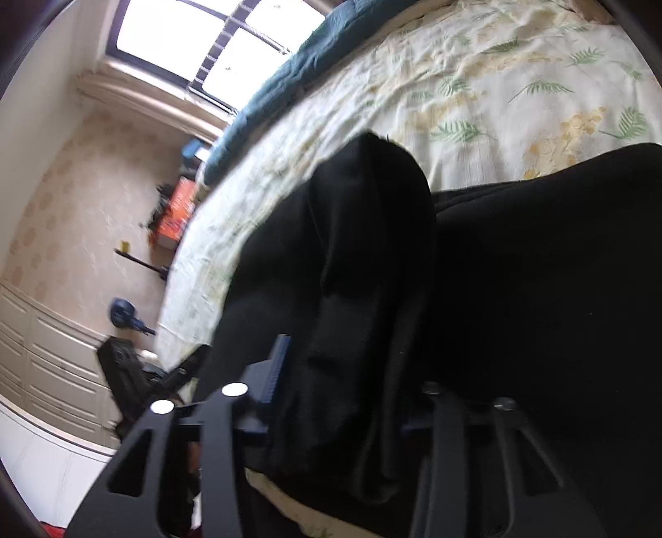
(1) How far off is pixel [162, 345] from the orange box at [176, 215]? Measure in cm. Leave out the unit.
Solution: 128.4
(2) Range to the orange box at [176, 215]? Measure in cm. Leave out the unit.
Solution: 163.2
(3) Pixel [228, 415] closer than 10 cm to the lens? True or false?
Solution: true
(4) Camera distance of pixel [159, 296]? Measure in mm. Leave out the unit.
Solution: 1777
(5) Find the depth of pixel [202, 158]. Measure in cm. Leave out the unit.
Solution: 169.8
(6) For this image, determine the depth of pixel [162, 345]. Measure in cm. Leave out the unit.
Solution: 74.5
